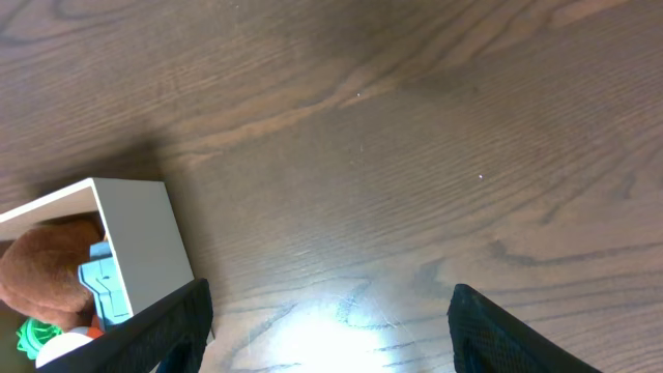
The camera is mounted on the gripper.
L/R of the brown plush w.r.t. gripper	left
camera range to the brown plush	30.6 centimetres
